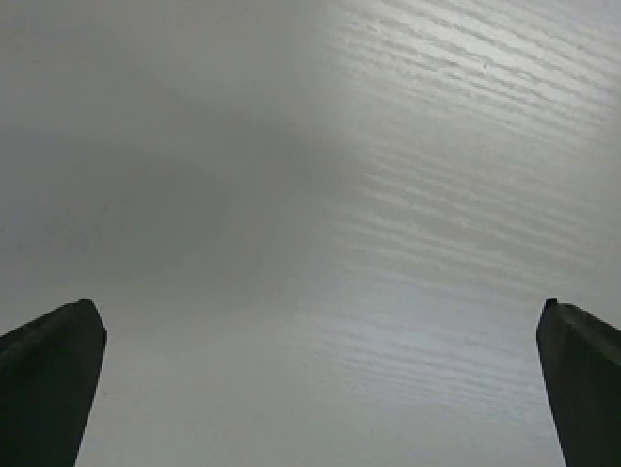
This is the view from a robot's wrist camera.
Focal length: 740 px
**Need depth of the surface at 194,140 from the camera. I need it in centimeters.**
22.2 centimeters

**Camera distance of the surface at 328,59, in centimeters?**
21.8 centimeters

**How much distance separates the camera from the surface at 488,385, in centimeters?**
26.3 centimeters

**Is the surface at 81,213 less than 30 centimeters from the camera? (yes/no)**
Yes

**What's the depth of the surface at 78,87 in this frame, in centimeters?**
21.3 centimeters

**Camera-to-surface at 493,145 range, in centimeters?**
23.3 centimeters

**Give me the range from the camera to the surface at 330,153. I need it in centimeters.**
22.8 centimeters

